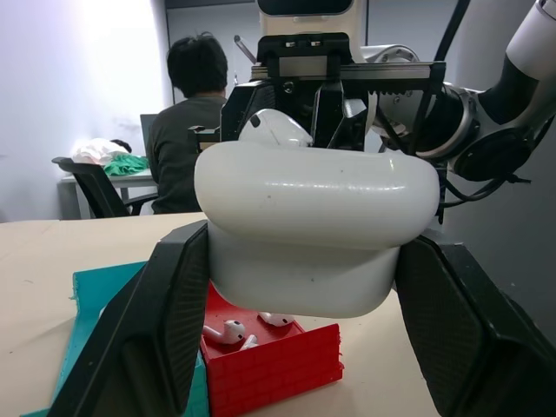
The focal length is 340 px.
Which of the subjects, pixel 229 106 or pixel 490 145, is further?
pixel 490 145

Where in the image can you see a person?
[183, 129]

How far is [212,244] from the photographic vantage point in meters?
0.091

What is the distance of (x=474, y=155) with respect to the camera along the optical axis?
0.919 feet

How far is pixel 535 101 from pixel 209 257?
0.294m

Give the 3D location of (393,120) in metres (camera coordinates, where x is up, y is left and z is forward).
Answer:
(0.064, -0.086, 0.241)

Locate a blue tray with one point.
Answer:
(90, 308)

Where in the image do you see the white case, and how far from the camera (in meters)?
(315, 227), 0.073 meters

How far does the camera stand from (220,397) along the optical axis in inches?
6.75

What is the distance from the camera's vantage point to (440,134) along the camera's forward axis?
0.269 metres

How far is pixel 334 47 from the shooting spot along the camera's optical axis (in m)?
0.141

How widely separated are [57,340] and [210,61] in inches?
33.82

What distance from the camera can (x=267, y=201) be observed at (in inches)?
2.83

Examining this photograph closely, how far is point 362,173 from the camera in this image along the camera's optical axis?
0.074 m

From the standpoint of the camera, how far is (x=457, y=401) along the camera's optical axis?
0.065m

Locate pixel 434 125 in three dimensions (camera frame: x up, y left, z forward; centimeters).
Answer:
(6.6, -12.8, 26.5)

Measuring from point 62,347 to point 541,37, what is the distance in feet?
1.381

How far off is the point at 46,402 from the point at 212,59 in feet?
3.026

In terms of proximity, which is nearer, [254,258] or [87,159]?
[254,258]

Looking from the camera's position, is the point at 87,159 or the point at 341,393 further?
the point at 87,159

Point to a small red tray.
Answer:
(278, 360)
